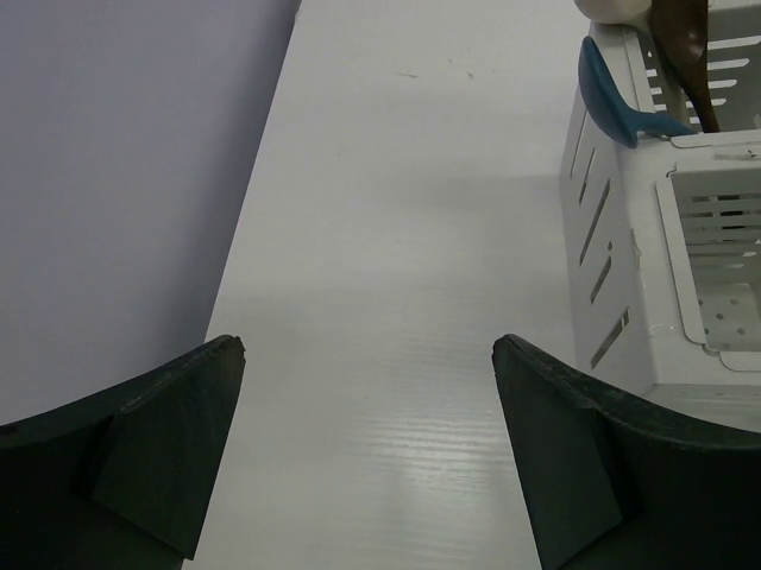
If the next step is grabbing the brown spoon @ (678, 23), which way, right or left in the camera image, should the gripper head?

right

Turn the image a quarter turn anticlockwise: which of the blue spoon @ (616, 119) or the brown spoon @ (678, 23) is then nearer the right-hand edge?

the blue spoon

After exchanging the two side halves of this picture, would the left half contain the blue spoon @ (616, 119)?

yes

If this photo were placed immediately to the left of another photo, would the brown spoon @ (678, 23) be closer to the join than to this photo's outer edge?

yes

To tow the blue spoon @ (616, 119) closer to the centre of the photo, which side of it should the rope be tied to, left or right?

left

